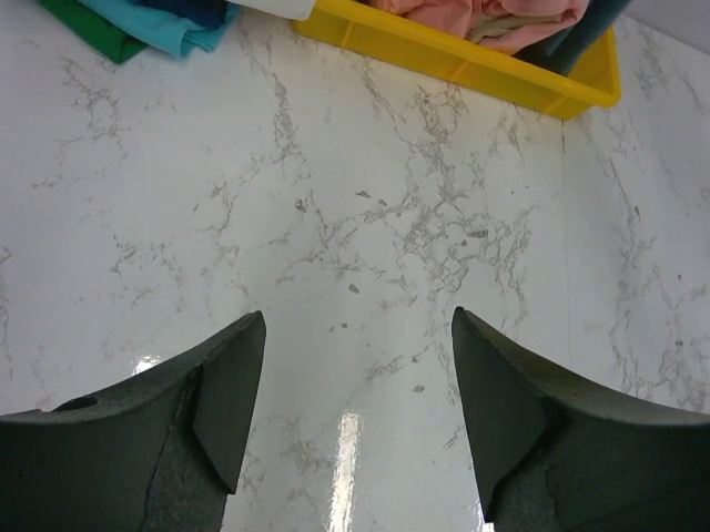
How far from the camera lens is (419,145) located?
445 millimetres

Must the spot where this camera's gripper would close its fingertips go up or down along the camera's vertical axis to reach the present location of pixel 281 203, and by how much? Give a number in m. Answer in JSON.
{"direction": "up", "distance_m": 0.075}

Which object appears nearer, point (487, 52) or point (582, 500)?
point (582, 500)

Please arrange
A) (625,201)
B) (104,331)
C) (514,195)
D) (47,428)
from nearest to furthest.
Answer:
(47,428)
(104,331)
(514,195)
(625,201)

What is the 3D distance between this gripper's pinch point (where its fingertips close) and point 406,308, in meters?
0.250

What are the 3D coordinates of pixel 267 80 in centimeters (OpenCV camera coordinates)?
(-8.8, -17.7, 40.6)

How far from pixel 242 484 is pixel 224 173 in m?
0.248

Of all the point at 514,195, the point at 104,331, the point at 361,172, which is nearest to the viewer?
the point at 104,331

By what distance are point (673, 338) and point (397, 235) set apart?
1.170ft

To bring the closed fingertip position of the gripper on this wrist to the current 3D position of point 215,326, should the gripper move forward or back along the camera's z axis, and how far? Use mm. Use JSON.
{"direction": "forward", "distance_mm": 189}

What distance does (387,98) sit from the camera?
0.447m

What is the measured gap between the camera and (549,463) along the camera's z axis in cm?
7.2

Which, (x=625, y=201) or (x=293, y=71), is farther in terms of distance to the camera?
(x=625, y=201)

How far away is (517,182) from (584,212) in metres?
0.093

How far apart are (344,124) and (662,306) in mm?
421

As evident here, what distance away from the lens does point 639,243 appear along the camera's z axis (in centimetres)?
51.7

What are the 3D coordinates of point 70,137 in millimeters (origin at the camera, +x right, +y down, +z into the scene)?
(-228, -102, 337)

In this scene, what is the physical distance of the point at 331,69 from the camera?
17.03 inches

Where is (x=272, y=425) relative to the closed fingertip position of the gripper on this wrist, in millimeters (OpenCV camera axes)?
(-67, 103, 184)

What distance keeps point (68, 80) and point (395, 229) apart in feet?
0.984

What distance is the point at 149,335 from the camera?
32.1 cm

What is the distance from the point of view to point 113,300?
0.319 m

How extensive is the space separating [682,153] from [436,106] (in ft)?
1.253

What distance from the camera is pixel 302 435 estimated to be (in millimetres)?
339

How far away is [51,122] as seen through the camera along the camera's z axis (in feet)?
1.098

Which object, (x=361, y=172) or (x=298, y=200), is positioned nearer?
(x=298, y=200)

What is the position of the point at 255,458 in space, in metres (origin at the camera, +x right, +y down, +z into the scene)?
(-0.079, 0.143, 0.324)
